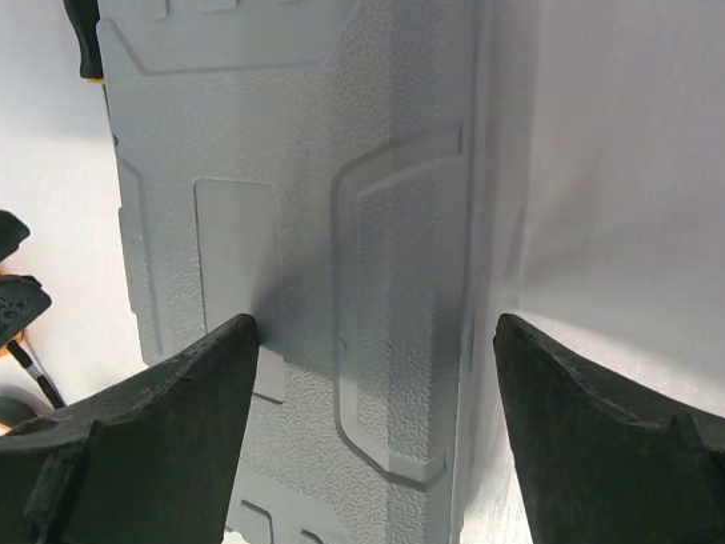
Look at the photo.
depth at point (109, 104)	17 cm
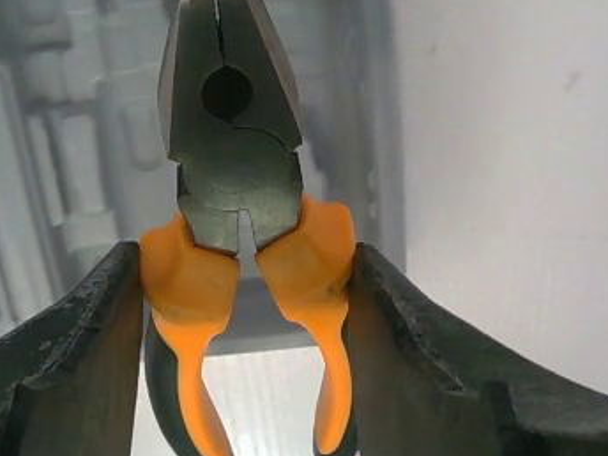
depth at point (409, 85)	22 cm
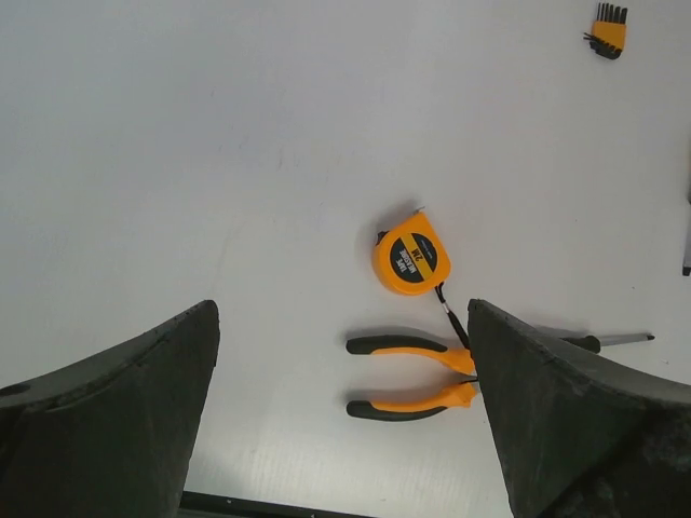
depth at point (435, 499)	35 cm
